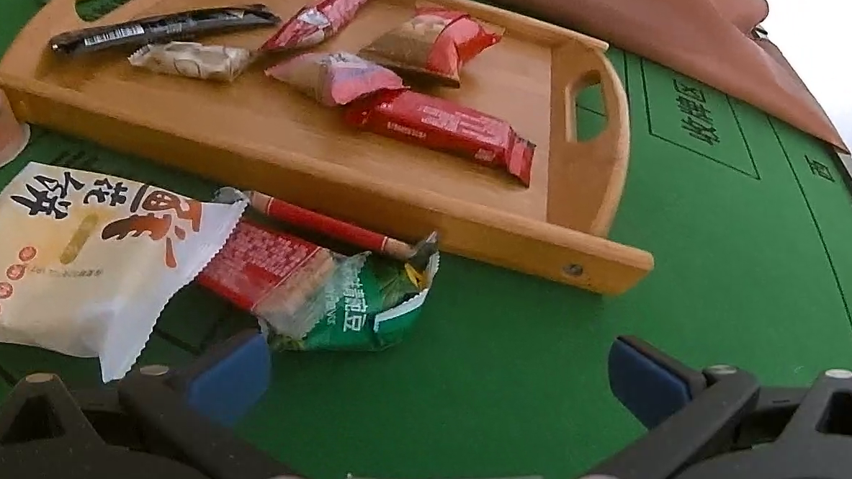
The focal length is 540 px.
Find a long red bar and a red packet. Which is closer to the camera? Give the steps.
Long red bar: pixel (446, 126), depth ≈ 25.9 cm
Red packet: pixel (266, 259), depth ≈ 18.0 cm
Comparison: 18.0 < 25.9
Answer: red packet
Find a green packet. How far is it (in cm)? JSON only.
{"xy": [359, 306], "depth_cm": 17.1}
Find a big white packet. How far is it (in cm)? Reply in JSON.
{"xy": [71, 266], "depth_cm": 14.6}
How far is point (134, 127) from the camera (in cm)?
21.2
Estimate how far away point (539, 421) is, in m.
0.18
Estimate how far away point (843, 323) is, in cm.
25.0
